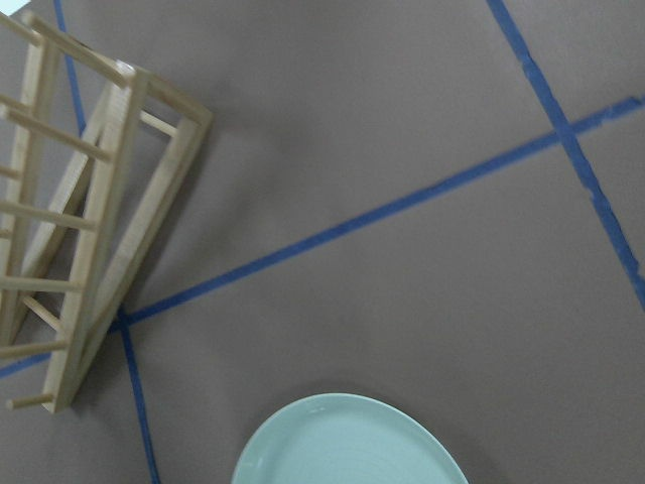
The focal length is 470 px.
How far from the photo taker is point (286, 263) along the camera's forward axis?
15.15 inches

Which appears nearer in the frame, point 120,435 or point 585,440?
point 585,440

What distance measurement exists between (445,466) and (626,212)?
0.675 ft

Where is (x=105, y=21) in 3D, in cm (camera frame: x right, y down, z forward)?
(-23.2, -23.8, 49.8)

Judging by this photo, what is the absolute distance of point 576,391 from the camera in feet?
0.986

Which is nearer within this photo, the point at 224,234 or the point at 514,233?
the point at 514,233

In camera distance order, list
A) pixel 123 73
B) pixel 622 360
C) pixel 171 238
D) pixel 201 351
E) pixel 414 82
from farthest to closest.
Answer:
pixel 171 238 > pixel 201 351 > pixel 414 82 > pixel 123 73 > pixel 622 360

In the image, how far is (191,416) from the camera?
1.299 feet

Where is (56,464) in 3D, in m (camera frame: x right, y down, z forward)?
(-0.250, 0.208, 0.439)

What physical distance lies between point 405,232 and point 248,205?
0.139 meters

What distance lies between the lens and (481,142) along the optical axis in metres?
0.344

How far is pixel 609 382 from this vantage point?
0.295 meters

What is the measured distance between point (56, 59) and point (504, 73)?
362 millimetres

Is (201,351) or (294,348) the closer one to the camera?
(294,348)

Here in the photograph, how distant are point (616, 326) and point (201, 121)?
1.180 ft

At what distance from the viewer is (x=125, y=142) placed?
1.174 ft

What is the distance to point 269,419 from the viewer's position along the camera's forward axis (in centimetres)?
35.4

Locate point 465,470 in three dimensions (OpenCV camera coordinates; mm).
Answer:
(97, 154, 317)

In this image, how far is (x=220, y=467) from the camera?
381 mm

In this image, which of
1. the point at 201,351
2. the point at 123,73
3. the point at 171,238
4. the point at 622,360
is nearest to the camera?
the point at 622,360

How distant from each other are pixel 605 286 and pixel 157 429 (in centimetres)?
36.7

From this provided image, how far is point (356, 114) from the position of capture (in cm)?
38.2

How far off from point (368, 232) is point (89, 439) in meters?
0.320
